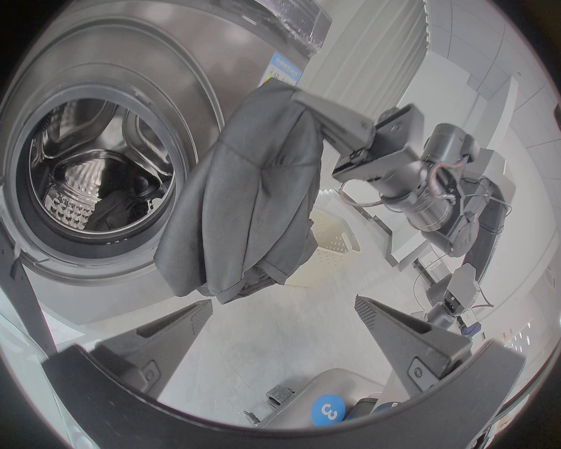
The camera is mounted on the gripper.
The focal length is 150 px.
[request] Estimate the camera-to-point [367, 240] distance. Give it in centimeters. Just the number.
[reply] 163.7
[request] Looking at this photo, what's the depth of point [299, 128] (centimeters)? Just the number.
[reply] 10.8
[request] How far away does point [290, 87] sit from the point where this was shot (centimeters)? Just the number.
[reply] 10.2
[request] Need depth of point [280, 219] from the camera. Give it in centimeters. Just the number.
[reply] 13.6
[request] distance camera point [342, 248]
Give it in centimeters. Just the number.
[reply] 71.5
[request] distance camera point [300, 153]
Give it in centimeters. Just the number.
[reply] 11.3
